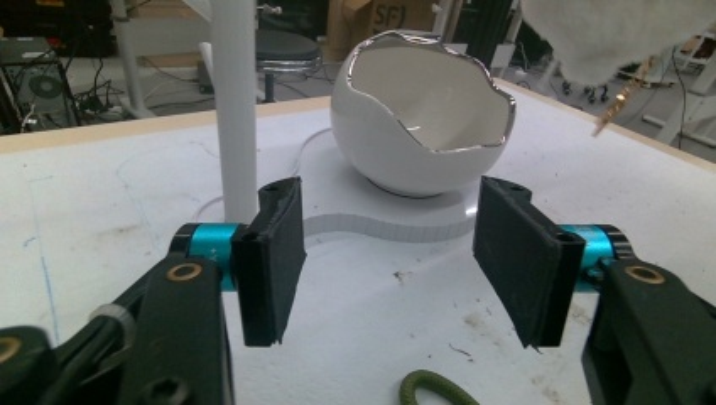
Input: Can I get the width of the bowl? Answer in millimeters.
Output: Just about 124 mm.
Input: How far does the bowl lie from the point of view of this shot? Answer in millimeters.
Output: Close to 330 mm.
